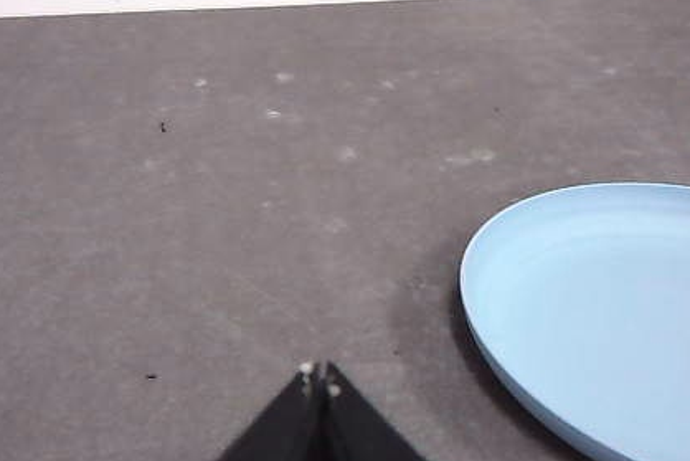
Measured left/right from the fingertips, the plate near (671,339) sits 15.0 cm to the right.
The estimated depth of the plate near (671,339) from the camera is 32.2 cm.
